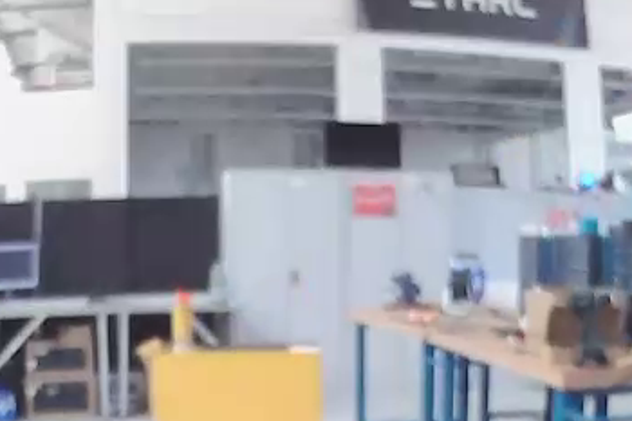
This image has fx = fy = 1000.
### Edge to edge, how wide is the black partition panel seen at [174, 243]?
roughly 72.5 centimeters

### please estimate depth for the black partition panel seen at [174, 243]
That's 831.6 centimeters.

